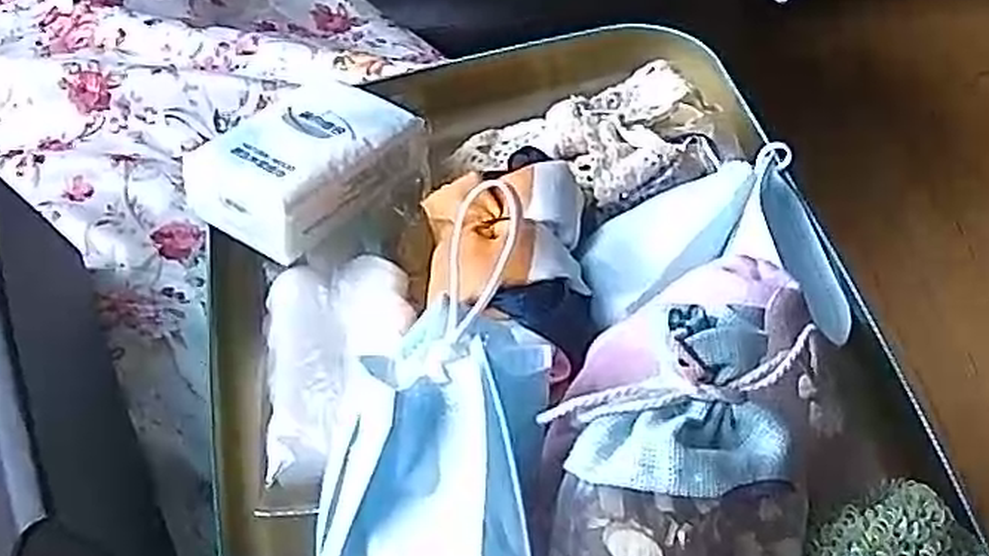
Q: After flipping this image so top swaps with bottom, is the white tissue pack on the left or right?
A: Left
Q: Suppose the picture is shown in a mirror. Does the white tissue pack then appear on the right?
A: Yes
